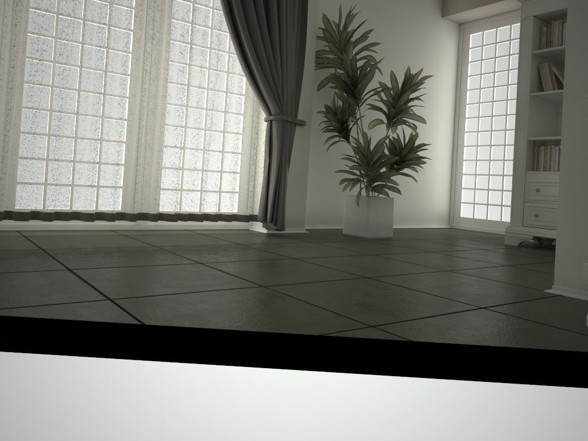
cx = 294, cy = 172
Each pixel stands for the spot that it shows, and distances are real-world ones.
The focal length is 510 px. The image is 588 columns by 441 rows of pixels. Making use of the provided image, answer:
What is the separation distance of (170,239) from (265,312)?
1.89 metres

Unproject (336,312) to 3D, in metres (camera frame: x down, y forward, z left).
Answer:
(0.47, 1.71, -0.14)

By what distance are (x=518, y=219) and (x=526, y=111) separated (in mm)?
940

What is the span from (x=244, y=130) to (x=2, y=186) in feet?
5.78

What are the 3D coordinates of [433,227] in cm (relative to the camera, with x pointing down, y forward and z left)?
(65, 600, -166)

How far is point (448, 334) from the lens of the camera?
153cm

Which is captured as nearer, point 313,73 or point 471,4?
point 313,73

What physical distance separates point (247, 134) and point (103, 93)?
45.8 inches

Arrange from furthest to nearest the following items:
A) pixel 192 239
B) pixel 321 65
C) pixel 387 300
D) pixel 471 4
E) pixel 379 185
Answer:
1. pixel 471 4
2. pixel 321 65
3. pixel 379 185
4. pixel 192 239
5. pixel 387 300

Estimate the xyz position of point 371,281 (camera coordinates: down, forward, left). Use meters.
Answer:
(0.50, 2.32, -0.36)

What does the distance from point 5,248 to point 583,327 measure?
8.68ft

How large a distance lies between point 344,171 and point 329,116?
504mm

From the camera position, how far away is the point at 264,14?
12.7ft

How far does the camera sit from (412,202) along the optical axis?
19.0ft

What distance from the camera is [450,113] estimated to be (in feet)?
20.2

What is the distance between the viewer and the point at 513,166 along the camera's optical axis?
4488 mm

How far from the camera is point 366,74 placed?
4276 millimetres

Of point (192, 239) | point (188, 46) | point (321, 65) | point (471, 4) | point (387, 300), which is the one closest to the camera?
point (387, 300)

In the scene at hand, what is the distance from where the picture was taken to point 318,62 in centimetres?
471

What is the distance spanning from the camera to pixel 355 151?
13.7 ft

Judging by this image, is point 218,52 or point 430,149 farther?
point 430,149

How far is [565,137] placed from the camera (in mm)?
2326

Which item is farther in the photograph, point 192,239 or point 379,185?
point 379,185
